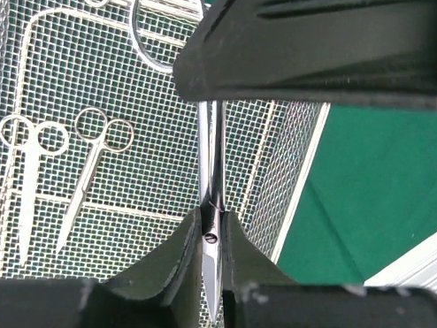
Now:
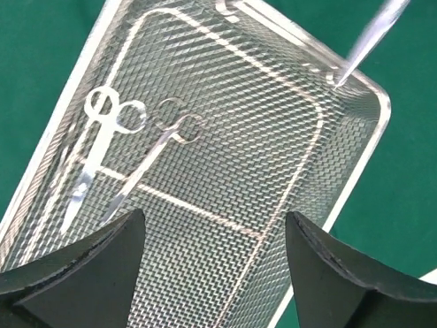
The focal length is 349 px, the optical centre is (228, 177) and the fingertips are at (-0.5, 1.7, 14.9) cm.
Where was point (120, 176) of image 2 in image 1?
[62, 198]
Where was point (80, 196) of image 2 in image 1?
[28, 228]
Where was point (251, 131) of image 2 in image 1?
[190, 121]
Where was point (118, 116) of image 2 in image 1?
[38, 140]
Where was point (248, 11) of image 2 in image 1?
out of view
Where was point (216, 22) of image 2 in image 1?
[112, 8]
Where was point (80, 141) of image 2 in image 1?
[8, 173]
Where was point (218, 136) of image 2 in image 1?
[154, 134]
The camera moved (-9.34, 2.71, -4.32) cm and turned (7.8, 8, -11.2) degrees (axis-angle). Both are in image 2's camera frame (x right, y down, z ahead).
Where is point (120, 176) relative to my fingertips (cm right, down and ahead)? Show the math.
Same point in image 1: (62, 198)
Lens distortion: small
With the camera's turn undone = (62, 198) rotated by (-7.8, -8, 11.2) degrees = (-11, 209)
Shift in x = -11 - 120 = -131 px
Pixels from centre = -11 - 228 = -239 px
Depth = (focal length · move right - pixels from centre · move ahead) / shift = (349 · (-9.34) - (-239) · (-4.32)) / (-131) = (-3259.66 - 1032.48) / (-131) = -4292.14 / (-131) = 32.8 cm
Right of the camera = (x - centre x) · depth / focal length = (120 - 228) · 32.8 / 349 = -10.2 cm
Down from the camera = (y - centre y) · depth / focal length = (176 - 177) · 32.8 / 349 = -0.1 cm
From the fingertips = (right, down, depth) - fingertips = (-10.2, -0.1, 32.8) - (-0.5, 1.7, 14.9) = (-9.7, -1.8, 17.9) cm
Between the fingers? no
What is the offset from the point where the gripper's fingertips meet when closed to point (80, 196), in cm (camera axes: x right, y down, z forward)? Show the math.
Same point in image 1: (28, 228)
Lens distortion: small
With the camera's turn undone = (28, 228) rotated by (-7.8, -8, 11.2) degrees = (-61, 235)
Shift in x = -61 - 80 = -141 px
Pixels from centre = -61 - 228 = -289 px
Depth = (focal length · move right - pixels from centre · move ahead) / shift = (349 · (-9.34) - (-289) · (-4.32)) / (-141) = (-3259.66 - 1248.48) / (-141) = -4508.14 / (-141) = 32.0 cm
Right of the camera = (x - centre x) · depth / focal length = (80 - 228) · 32.0 / 349 = -13.6 cm
Down from the camera = (y - centre y) · depth / focal length = (196 - 177) · 32.0 / 349 = 1.7 cm
From the fingertips = (right, down, depth) - fingertips = (-13.6, 1.7, 32.0) - (-0.5, 1.7, 14.9) = (-13.1, 0.0, 17.1) cm
Between the fingers? no
